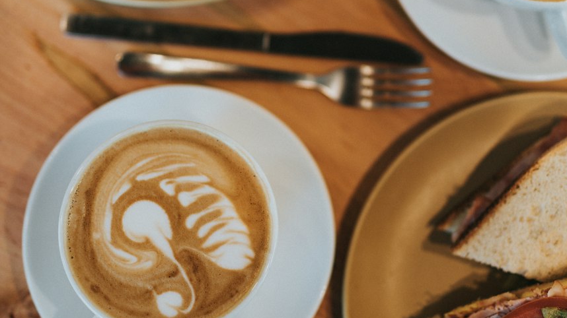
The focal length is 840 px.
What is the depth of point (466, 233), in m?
0.466
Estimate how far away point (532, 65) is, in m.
0.463
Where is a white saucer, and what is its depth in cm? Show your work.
Pixel: (275, 289)
Endpoints: (37, 307), (329, 197)
Span in the image = √((329 − 37)² + (307 − 197)²) = 312 px
True span ≈ 16.6 cm
Depth = focal length × true span ÷ span in the image = 840 × 16.6 ÷ 312 = 44.7 cm
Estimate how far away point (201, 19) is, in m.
0.496
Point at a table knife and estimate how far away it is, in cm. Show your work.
Pixel: (247, 38)
Endpoints: (63, 23), (419, 53)
Span in the image = √((419 − 63)² + (53 − 23)²) = 357 px
True span ≈ 20.6 cm
Depth = focal length × true span ÷ span in the image = 840 × 20.6 ÷ 357 = 48.5 cm
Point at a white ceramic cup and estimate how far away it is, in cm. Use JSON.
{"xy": [549, 8], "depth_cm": 43.1}
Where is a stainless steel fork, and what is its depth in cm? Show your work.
Pixel: (328, 82)
Endpoints: (117, 61), (429, 90)
Span in the image = √((429 − 117)² + (90 − 61)²) = 313 px
True span ≈ 18.1 cm
Depth = focal length × true span ÷ span in the image = 840 × 18.1 ÷ 313 = 48.6 cm
